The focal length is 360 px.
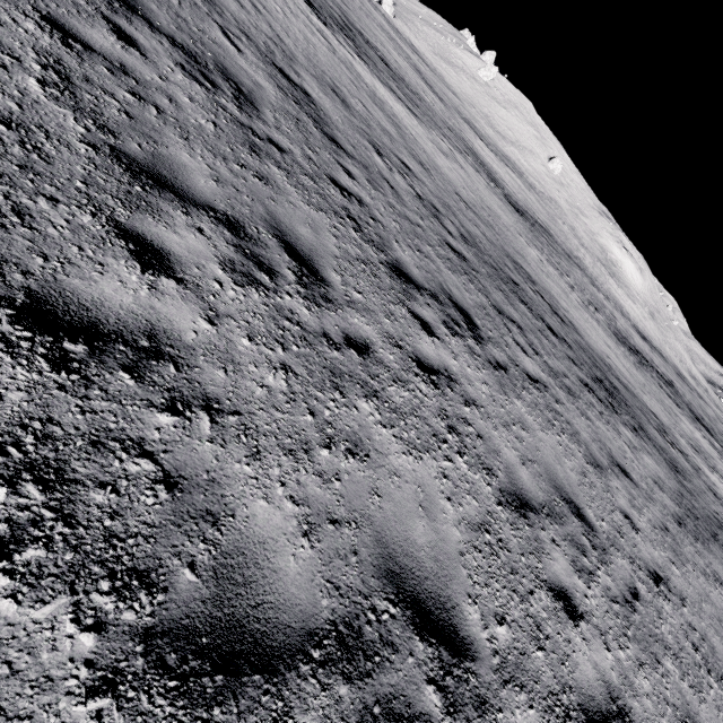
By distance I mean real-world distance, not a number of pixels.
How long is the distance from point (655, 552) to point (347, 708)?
25.8 feet

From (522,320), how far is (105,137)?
10063mm

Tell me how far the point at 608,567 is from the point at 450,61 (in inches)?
3521

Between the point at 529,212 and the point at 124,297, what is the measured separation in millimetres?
40658

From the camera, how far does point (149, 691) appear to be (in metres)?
1.70

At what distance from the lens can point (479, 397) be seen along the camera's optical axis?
5875mm

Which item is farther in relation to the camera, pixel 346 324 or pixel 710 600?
pixel 710 600

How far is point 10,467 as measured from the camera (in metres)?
1.81

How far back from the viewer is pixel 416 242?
8.16m

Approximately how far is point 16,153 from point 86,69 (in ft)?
6.44

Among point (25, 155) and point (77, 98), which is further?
point (77, 98)

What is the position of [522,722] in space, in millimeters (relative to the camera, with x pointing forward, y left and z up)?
(2984, -1329, -2980)

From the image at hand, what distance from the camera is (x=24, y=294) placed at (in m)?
2.29

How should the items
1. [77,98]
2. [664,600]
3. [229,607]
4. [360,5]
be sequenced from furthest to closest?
1. [360,5]
2. [664,600]
3. [77,98]
4. [229,607]

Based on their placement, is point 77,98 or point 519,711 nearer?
point 519,711

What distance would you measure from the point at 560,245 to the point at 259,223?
43.2 m

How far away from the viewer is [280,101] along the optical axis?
24.6 feet

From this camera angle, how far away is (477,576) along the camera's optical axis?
3576 millimetres

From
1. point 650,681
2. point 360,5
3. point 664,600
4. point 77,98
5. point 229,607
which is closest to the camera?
point 229,607

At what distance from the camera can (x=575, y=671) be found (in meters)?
3.74

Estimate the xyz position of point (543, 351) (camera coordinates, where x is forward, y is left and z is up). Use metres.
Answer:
(10.11, -5.10, 0.27)

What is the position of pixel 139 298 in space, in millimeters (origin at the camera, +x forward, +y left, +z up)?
(2822, 1733, 489)

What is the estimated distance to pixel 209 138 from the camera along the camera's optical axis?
4871 millimetres
